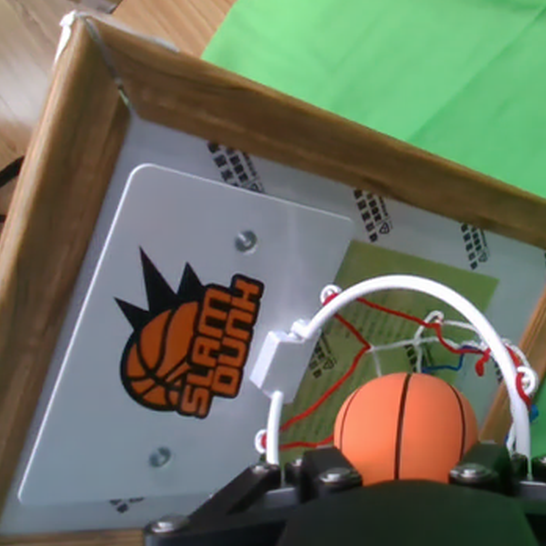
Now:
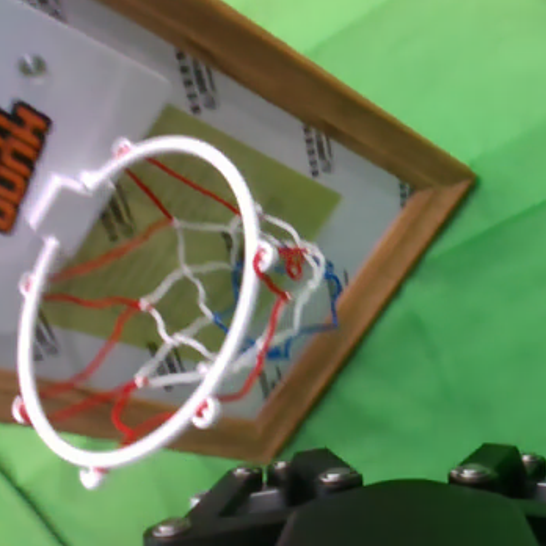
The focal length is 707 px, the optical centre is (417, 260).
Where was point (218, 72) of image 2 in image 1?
[389, 199]
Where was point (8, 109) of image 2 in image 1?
[228, 284]
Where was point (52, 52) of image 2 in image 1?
[257, 223]
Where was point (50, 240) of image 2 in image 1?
[275, 394]
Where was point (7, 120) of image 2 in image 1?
[228, 294]
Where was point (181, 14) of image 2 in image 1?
[357, 158]
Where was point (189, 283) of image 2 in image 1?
hidden
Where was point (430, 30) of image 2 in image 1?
[527, 97]
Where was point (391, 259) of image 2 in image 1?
out of view
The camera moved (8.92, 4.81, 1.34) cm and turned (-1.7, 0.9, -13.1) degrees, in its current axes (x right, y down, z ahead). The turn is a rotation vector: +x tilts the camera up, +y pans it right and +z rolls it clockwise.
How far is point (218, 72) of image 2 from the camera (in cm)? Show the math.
Match in image 1: (389, 199)
Lens distortion: small
Without the rotation = (389, 199) rotated by (1.7, -0.9, 13.1) degrees = (395, 172)
Shift in x = 395 - 218 = 177 px
Pixels from centre = 395 - 417 = -22 px
Depth = (focal length · move right - pixels from centre · move ahead) / shift = (707 · 8.92 - (-22) · 1.34) / 177 = (6306.44 - (-29.48)) / 177 = 6335.92 / 177 = 35.8 cm
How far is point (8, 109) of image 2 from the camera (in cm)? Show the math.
Match in image 1: (228, 284)
Lens distortion: small
Without the rotation = (228, 284) rotated by (1.7, -0.9, 13.1) degrees = (218, 218)
Shift in x = 218 - 8 = 210 px
Pixels from centre = 218 - 417 = -199 px
Depth = (focal length · move right - pixels from centre · move ahead) / shift = (707 · 8.92 - (-199) · 1.34) / 210 = (6306.44 - (-266.66)) / 210 = 6573.1 / 210 = 31.3 cm
